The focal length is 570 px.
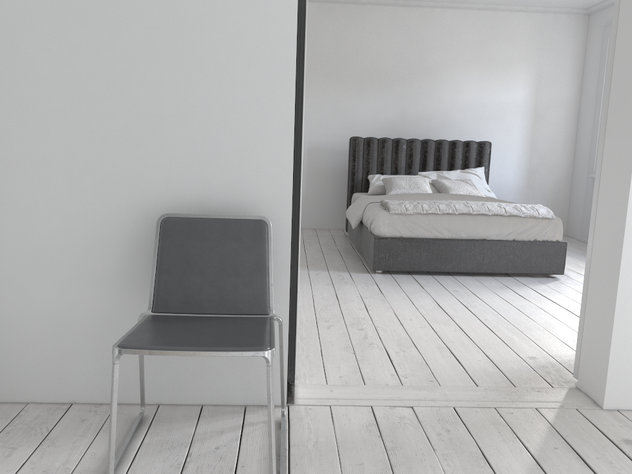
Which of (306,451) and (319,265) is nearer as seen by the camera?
(306,451)

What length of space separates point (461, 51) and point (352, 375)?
5.48 meters

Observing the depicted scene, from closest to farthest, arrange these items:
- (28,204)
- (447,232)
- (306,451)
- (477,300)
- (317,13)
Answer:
(306,451) < (28,204) < (477,300) < (447,232) < (317,13)

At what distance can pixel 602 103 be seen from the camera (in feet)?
21.9

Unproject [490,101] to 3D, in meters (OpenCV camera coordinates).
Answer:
(2.17, -1.69, 7.15)

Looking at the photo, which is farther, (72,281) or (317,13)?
(317,13)

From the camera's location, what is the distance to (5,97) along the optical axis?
83.3 inches

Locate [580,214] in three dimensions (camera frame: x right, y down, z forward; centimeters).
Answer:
(328, -28, 712)

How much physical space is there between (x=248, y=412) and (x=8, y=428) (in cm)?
88

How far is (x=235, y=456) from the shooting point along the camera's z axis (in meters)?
1.96

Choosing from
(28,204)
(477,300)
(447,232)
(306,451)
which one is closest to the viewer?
(306,451)

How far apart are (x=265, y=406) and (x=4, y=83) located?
62.6 inches

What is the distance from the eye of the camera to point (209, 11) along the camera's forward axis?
6.89 feet

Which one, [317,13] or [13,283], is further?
[317,13]

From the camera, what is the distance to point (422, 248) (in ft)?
15.8

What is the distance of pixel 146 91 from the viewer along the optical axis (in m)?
2.14

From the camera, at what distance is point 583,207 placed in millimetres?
7003

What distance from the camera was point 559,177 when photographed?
289 inches

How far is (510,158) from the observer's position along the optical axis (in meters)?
7.28

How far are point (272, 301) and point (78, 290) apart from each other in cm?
78

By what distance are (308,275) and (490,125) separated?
12.2 ft

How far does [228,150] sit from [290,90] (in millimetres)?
327

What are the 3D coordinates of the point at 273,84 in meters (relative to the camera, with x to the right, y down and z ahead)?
(-0.16, -0.57, 2.15)
